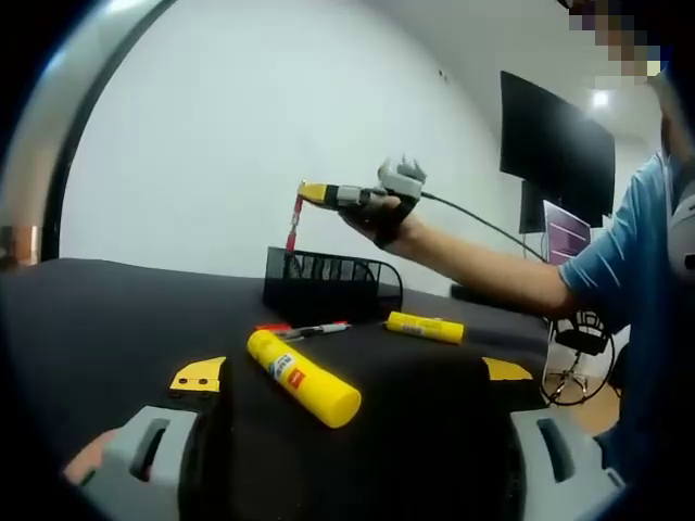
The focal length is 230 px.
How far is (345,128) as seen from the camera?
78.6cm

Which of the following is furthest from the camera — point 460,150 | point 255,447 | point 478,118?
point 478,118

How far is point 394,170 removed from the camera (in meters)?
0.33

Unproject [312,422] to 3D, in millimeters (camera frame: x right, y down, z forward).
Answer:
(-25, 99, 114)

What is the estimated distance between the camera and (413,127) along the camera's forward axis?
1.02m

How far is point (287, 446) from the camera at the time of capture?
0.09m

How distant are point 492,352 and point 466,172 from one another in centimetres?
149.4

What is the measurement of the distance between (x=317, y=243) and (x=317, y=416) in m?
0.69

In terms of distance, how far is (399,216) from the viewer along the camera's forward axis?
32.0cm

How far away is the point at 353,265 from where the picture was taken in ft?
1.47

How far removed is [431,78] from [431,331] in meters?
1.62

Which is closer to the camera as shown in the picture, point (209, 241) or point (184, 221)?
point (184, 221)

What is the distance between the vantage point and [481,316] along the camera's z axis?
1.567ft

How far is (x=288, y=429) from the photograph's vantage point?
0.10 m

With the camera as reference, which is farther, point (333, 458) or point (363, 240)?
point (363, 240)

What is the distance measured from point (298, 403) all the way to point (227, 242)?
57.7cm

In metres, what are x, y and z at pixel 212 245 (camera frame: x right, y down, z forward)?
(-0.393, -0.042, 0.559)
